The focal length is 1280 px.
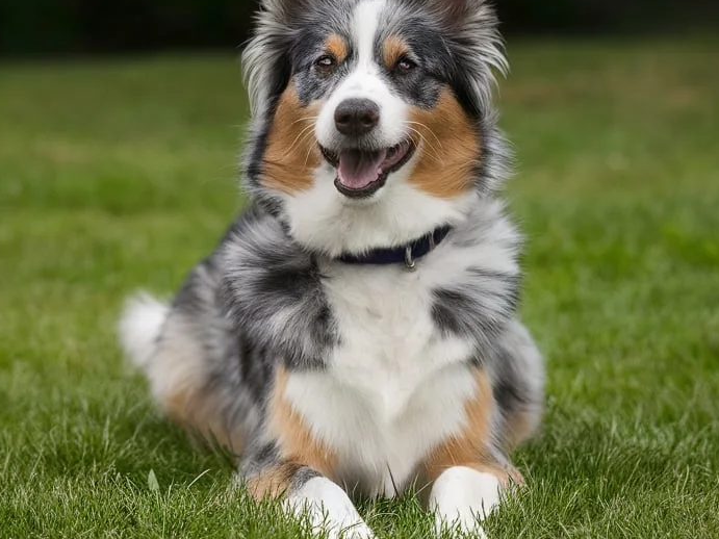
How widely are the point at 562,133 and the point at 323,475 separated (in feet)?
31.6

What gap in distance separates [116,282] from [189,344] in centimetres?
298

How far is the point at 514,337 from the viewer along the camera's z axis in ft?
16.2

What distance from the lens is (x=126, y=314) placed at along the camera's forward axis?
20.3ft

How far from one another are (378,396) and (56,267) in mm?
4724

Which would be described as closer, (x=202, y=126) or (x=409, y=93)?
(x=409, y=93)

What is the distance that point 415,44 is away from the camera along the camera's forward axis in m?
4.58

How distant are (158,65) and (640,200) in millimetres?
11204

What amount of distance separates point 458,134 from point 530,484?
127 centimetres

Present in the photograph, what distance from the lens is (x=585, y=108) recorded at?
15343 mm

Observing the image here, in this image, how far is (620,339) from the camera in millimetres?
6766

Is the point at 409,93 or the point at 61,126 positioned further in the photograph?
the point at 61,126

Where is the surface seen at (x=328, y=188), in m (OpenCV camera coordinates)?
(-0.11, -0.28, 4.45)

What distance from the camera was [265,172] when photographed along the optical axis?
464 centimetres

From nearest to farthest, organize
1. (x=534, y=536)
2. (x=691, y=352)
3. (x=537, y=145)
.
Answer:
(x=534, y=536) → (x=691, y=352) → (x=537, y=145)

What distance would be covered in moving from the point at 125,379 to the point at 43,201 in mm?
4928

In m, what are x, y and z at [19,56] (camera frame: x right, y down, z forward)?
(-6.97, -4.36, 26.15)

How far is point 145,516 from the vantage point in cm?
409

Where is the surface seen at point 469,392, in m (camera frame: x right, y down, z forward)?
(0.38, 0.42, 4.42)

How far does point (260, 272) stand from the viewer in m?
4.60

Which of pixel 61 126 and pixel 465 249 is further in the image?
pixel 61 126

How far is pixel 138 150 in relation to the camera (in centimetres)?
1322

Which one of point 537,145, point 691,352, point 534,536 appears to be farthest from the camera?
point 537,145
